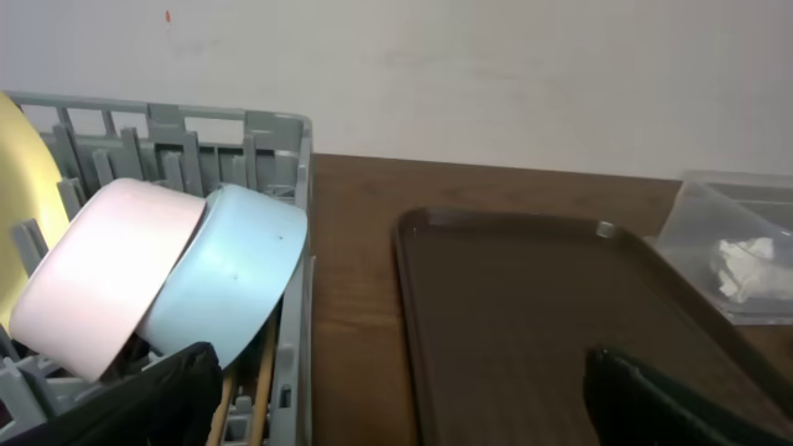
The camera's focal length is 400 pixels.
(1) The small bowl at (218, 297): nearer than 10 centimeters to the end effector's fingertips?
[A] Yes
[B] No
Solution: [B]
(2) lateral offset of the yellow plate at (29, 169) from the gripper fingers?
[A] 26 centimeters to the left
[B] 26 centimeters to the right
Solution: [A]
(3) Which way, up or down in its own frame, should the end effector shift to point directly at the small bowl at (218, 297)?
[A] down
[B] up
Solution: [A]
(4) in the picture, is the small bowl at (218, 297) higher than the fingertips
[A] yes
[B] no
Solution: [A]
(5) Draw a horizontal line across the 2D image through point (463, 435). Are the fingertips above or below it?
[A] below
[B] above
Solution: [B]
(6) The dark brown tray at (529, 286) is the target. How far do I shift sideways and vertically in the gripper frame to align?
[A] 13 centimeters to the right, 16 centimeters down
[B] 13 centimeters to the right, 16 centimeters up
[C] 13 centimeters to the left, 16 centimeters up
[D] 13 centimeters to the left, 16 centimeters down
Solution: [A]
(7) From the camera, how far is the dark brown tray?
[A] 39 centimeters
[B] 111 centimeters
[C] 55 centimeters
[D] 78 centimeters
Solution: [A]
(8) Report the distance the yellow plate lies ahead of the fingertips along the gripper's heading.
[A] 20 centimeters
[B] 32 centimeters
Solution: [A]
